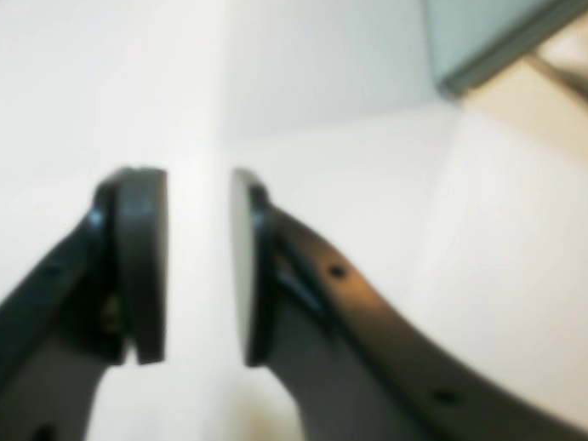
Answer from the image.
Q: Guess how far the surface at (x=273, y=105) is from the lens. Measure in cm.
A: It's roughly 25.0 cm from the lens.
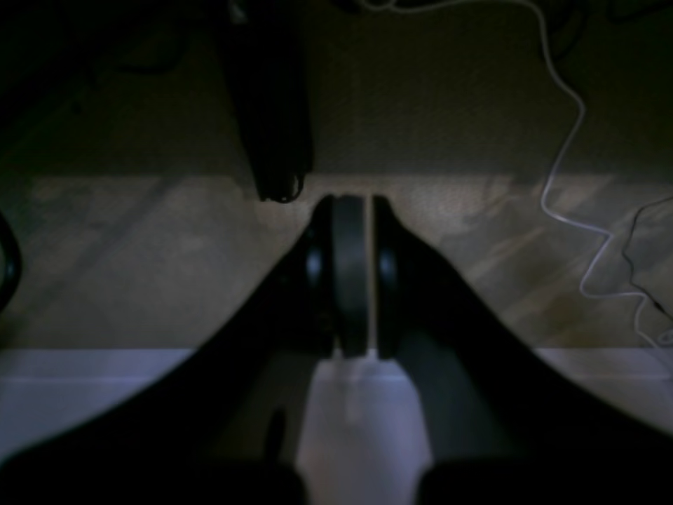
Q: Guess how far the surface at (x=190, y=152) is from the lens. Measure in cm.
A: It's roughly 74.6 cm from the lens.
